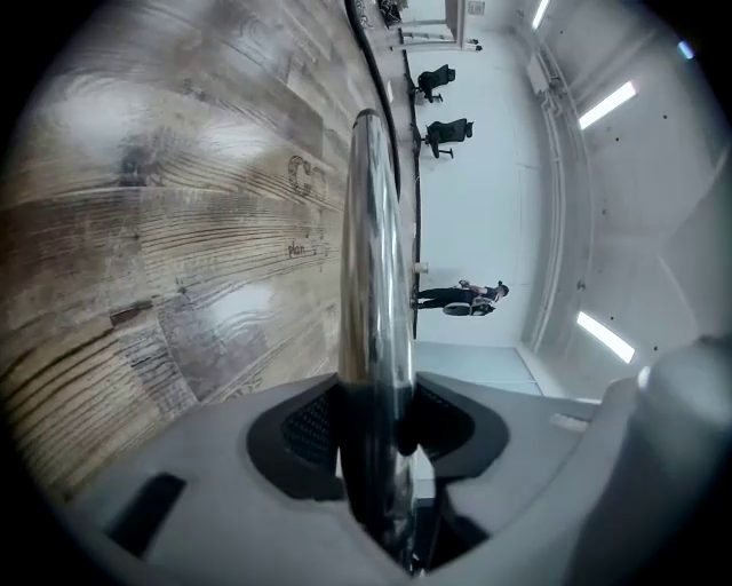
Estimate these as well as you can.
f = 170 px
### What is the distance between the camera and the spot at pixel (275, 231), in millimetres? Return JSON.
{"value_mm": 208}

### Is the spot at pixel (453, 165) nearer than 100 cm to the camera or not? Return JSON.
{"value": false}

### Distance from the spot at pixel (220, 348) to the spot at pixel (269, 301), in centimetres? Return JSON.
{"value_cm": 8.5}

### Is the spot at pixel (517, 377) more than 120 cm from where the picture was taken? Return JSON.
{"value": true}

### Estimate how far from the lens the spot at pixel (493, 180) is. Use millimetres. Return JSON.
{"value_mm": 2442}

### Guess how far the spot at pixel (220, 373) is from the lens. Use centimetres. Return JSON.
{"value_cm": 13.9}

